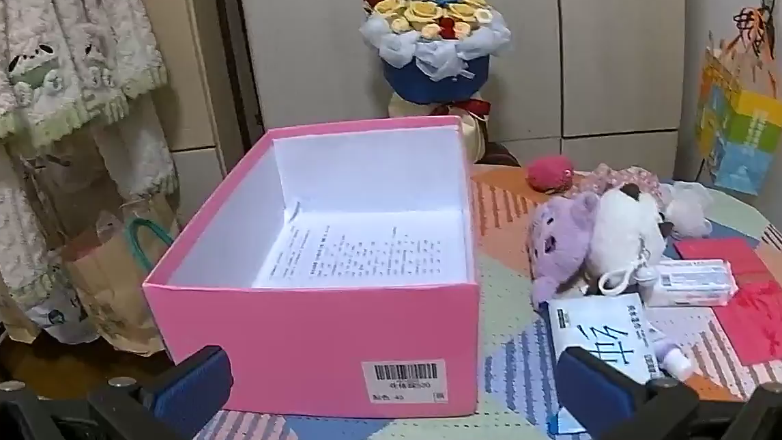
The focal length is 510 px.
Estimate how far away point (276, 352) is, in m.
0.295
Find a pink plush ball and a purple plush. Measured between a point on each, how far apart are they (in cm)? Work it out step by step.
Pink plush ball: pixel (551, 172), depth ~ 58.8 cm
Purple plush: pixel (562, 225), depth ~ 39.6 cm
Gap in the image plane ~ 8.6 cm
Depth gap = 58.8 - 39.6 = 19.2 cm
Total distance = sqrt(gap in the image plane**2 + depth gap**2) = sqrt(8.6**2 + 19.2**2) = 21.0 cm
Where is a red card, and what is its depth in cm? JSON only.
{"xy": [759, 320], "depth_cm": 34.0}
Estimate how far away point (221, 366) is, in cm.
12.4
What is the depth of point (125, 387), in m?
0.088
